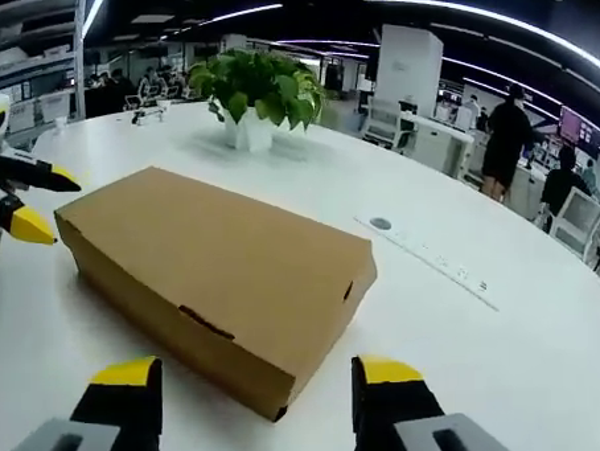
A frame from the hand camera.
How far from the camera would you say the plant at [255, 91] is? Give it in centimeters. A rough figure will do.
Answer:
63 cm
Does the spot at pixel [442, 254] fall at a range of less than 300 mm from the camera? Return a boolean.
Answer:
False
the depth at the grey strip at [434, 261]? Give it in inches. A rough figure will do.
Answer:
16 in
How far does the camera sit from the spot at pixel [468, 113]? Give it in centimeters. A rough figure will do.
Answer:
426 cm
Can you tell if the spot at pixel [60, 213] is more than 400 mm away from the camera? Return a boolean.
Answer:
False
